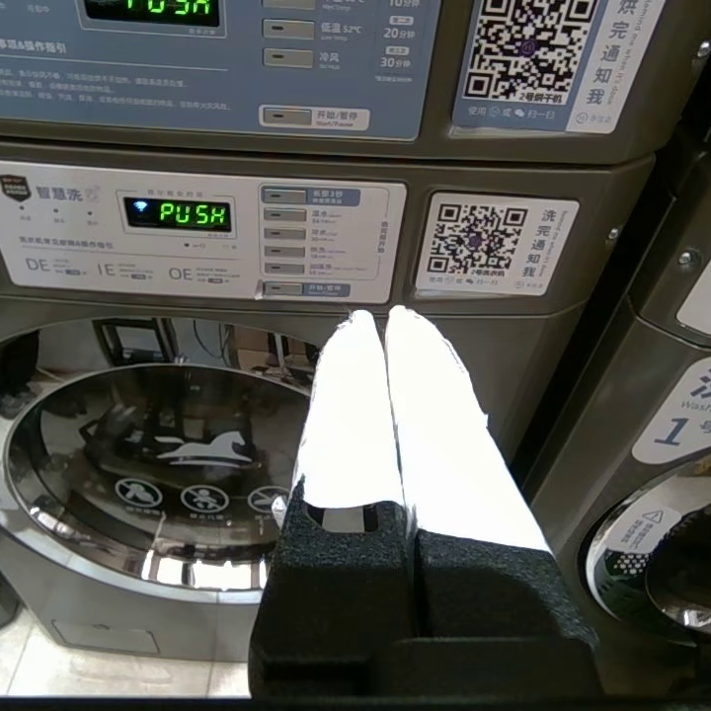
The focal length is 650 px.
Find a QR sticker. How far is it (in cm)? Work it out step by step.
Pixel: (530, 36)
Edge pixels: (472, 44), (583, 53)
Size in the image = √((583 − 472)² + (53 − 44)²) = 111 px
Actual size ≈ 6.4 cm
Distance = focal length × actual size / size in the image = 650 × 6.4 / 111 = 37.5 cm
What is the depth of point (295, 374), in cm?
57.0
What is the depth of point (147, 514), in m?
0.76
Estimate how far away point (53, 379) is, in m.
0.58
